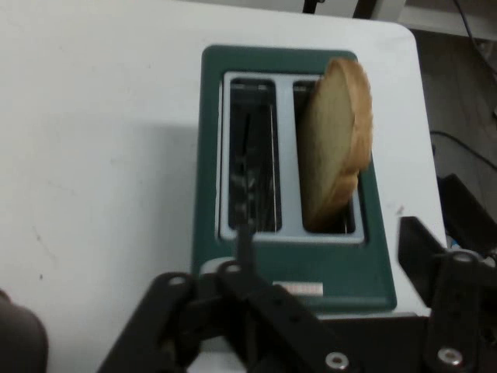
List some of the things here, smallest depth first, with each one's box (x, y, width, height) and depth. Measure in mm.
1. bread slice: [297, 58, 75, 174]; 323 mm
2. green toaster: [192, 46, 204, 268]; 387 mm

